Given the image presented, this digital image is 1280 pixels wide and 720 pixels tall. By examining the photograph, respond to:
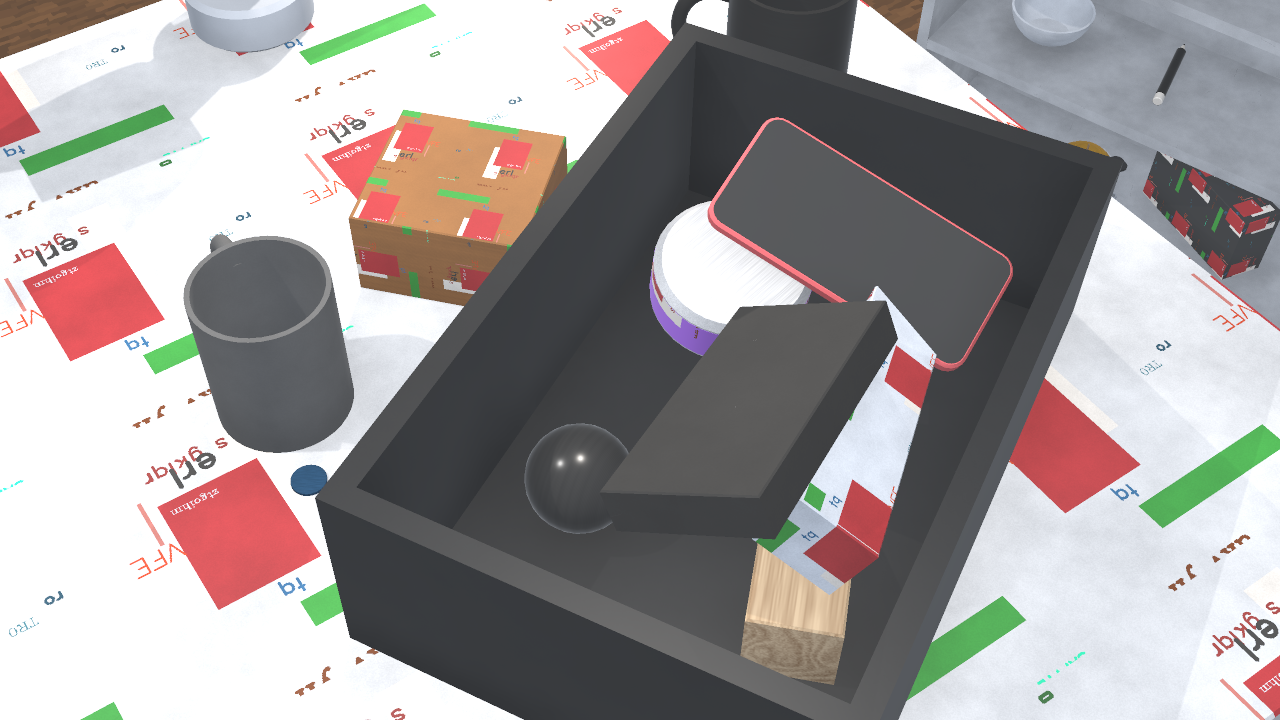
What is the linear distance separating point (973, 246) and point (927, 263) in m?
0.028

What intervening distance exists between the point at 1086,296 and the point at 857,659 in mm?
296

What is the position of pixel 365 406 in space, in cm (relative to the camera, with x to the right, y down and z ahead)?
(-15.4, 2.6, 86.7)

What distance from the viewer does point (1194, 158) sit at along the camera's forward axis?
1797 mm

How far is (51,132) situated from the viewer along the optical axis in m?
1.012

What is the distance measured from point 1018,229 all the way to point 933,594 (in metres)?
0.299

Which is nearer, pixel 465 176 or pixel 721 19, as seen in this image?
pixel 465 176

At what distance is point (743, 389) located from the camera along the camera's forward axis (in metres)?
0.715

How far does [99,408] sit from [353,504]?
0.847ft

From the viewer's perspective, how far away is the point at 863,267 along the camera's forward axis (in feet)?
2.617

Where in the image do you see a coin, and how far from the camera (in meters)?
[308, 480], 0.831 meters

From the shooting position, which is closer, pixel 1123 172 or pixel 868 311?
pixel 868 311

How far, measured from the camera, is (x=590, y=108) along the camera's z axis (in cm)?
103.5

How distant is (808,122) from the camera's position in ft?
2.939

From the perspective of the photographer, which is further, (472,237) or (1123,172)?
(1123,172)

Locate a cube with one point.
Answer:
[793, 622]

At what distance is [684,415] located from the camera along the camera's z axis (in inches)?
28.09

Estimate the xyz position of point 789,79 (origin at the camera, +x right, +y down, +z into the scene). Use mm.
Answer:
(85, -159, 880)

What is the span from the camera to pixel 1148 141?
182.2 centimetres
